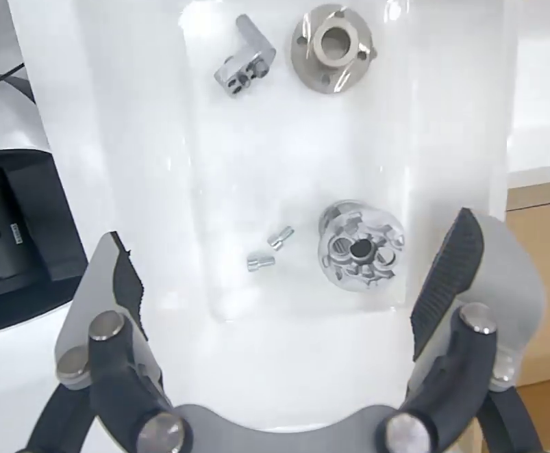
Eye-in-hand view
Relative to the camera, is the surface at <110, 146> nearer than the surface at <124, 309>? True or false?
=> False
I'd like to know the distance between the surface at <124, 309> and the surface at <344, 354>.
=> 26.0 centimetres
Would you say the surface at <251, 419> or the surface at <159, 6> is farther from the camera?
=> The surface at <251, 419>
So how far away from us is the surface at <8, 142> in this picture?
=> 52.4 centimetres
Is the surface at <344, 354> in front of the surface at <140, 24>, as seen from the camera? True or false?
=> False
